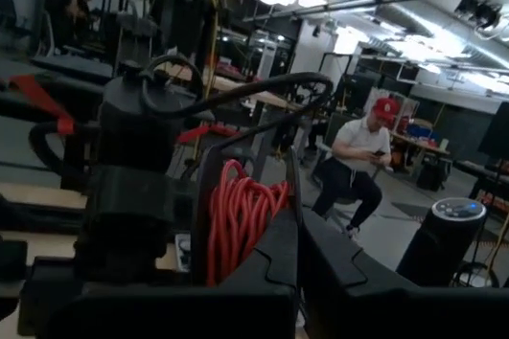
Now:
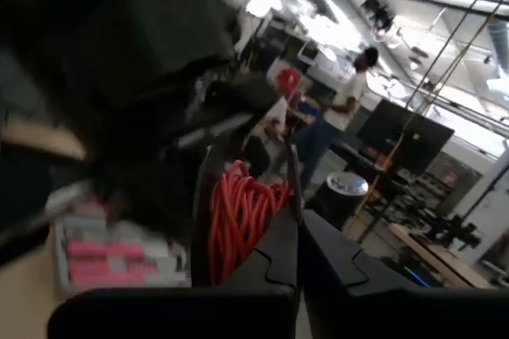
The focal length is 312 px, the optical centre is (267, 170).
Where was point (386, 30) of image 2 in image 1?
[495, 24]
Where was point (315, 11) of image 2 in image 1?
[404, 33]
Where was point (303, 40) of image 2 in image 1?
[399, 62]
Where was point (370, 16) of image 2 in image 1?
[469, 17]
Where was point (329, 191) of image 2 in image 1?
[435, 219]
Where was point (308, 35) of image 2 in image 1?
[403, 56]
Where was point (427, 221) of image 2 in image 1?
out of view
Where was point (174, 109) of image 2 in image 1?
hidden
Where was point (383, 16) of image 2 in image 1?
[486, 12]
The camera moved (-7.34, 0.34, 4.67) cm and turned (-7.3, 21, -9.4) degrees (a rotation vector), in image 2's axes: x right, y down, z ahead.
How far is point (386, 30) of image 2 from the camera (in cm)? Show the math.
Same point in image 1: (495, 24)
Lens distortion: small
Corrected for the turn = (495, 24) rotated by (7.3, -21, 9.4) degrees = (379, 31)
Disparity in x = 379 - 386 = -7 px, too small to triangulate
Depth by eye ≈ 472.6 cm
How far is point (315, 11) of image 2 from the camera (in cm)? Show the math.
Same point in image 1: (404, 33)
Lens distortion: small
Corrected for the turn = (404, 33) rotated by (7.3, -21, 9.4) degrees = (308, 14)
Disparity in x = 308 - 315 = -7 px, too small to triangulate
Depth by eye ≈ 517.3 cm
